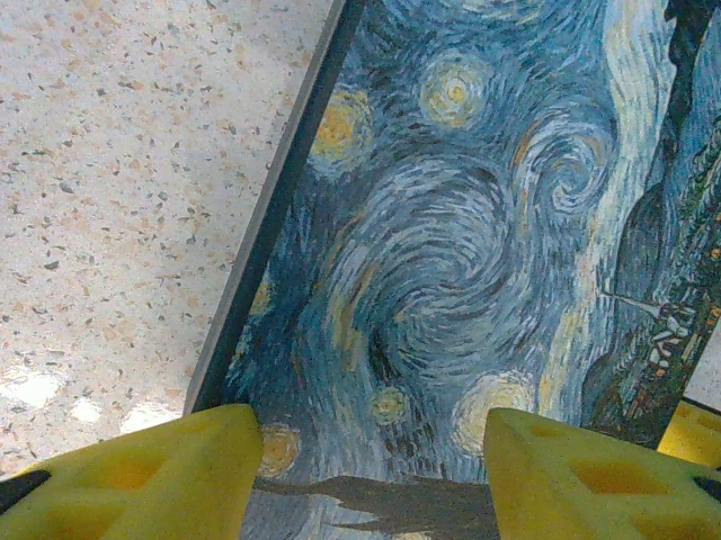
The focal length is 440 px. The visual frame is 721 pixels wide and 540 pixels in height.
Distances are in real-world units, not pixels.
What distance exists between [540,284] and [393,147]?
0.05 m

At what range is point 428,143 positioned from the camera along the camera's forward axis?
93mm

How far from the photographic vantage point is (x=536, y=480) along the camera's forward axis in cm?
6.7

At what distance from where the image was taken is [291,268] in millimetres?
89

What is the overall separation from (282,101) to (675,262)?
0.423 ft

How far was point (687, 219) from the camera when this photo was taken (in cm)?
11.2

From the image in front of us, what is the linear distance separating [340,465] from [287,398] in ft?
0.07

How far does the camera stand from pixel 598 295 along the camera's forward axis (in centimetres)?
11.1

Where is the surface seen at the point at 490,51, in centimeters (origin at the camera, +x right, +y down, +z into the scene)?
(2.8, -4.6, 9.2)

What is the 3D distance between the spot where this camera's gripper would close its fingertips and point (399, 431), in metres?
0.01

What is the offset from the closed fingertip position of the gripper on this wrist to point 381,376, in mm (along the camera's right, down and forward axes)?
(4, -10, 8)

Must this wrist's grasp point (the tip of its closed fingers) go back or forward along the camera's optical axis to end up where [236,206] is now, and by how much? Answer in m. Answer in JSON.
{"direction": "forward", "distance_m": 0.061}

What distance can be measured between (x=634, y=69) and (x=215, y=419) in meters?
0.12

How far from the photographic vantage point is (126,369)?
0.15 metres

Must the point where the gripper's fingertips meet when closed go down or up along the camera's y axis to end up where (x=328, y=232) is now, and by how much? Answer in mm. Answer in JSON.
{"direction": "up", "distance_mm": 42}

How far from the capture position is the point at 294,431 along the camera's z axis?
96 millimetres

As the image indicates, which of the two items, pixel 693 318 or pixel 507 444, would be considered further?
pixel 693 318

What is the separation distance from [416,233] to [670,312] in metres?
0.08

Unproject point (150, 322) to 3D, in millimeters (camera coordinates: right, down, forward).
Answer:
(-74, 19, 153)

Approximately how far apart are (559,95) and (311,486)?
0.11m

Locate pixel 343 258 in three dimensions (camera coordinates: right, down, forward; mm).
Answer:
(-4, -2, 93)

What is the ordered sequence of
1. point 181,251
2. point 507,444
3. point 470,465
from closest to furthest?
point 507,444 → point 470,465 → point 181,251

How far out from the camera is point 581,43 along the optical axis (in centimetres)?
9.7

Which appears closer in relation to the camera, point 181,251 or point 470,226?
point 470,226

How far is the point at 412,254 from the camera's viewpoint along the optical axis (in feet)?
0.32

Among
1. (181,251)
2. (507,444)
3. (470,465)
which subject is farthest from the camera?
(181,251)
